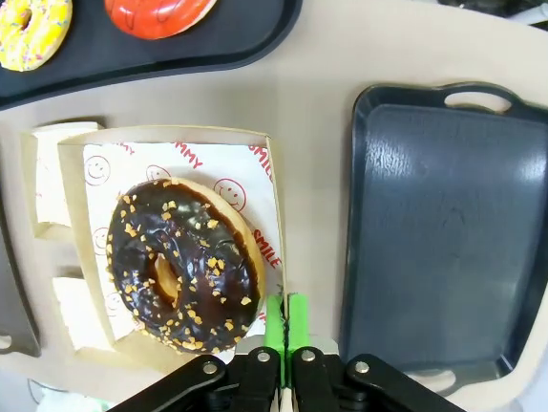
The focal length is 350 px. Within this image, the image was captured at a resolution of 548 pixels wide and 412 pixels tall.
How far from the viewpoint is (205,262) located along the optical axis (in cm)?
13.2

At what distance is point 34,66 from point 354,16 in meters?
0.368

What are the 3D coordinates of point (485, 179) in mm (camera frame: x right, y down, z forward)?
(242, -33, 346)

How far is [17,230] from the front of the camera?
41.5 centimetres

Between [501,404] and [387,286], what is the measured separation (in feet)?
1.224

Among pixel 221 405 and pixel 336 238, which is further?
pixel 336 238

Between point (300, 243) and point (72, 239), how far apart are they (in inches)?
11.67

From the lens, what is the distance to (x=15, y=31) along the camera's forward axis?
0.967 ft

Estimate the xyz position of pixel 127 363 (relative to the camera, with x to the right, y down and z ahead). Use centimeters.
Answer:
(-22.1, 23.3, 45.0)

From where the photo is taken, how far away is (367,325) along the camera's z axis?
40.6cm

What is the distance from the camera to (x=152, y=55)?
1.086 ft

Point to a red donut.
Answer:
(158, 3)

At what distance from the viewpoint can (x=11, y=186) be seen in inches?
15.59

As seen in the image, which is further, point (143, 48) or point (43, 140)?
point (43, 140)

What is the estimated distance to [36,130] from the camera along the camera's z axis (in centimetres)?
36.7

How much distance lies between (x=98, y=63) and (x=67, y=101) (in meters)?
0.066

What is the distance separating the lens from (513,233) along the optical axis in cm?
35.9

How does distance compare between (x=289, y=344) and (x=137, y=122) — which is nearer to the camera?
(x=289, y=344)

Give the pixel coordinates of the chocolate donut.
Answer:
(182, 267)
